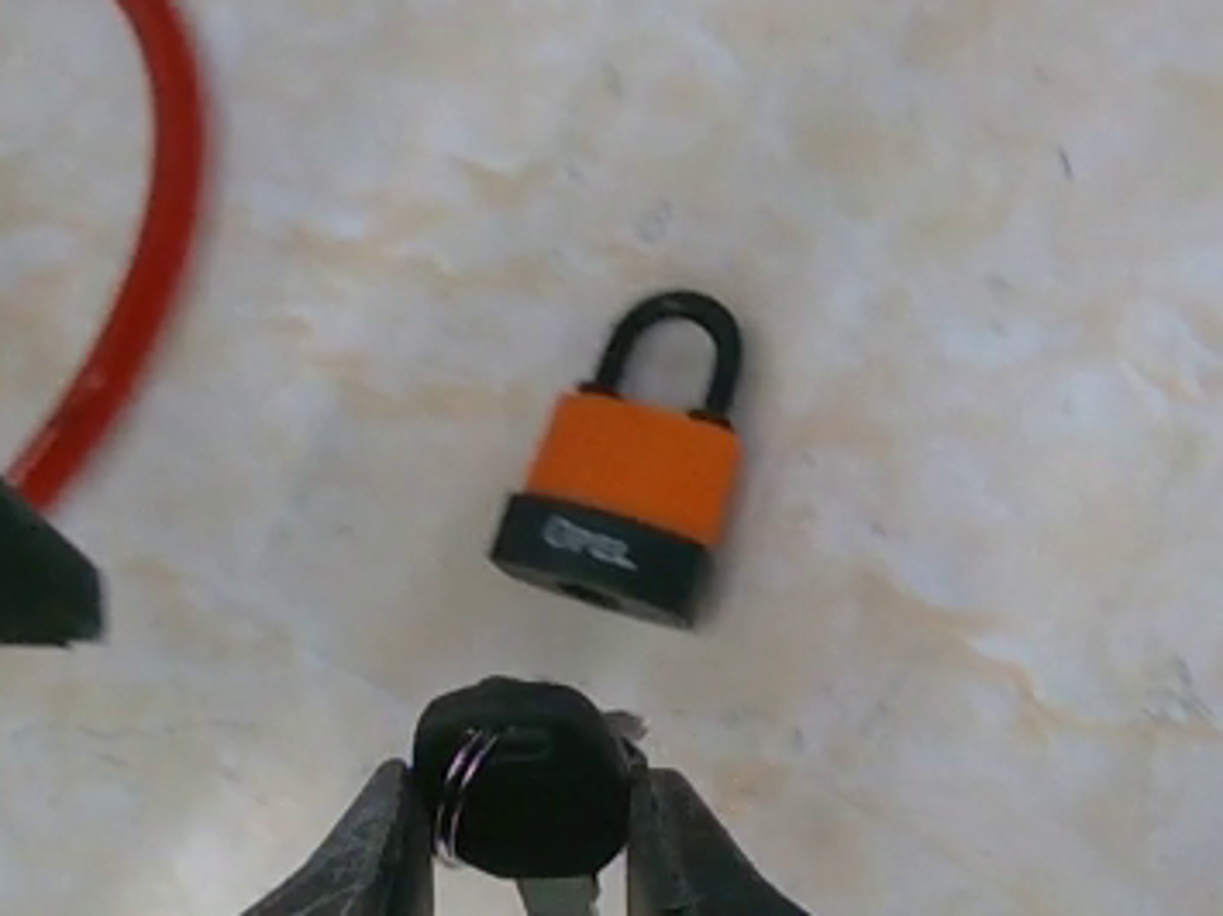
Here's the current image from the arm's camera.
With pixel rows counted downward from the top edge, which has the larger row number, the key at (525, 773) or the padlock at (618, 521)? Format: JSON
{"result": "the key"}

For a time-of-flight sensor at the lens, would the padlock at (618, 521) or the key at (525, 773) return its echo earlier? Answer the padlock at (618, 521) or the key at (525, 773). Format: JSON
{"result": "the key"}

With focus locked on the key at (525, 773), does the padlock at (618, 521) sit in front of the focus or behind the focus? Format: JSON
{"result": "behind the focus"}

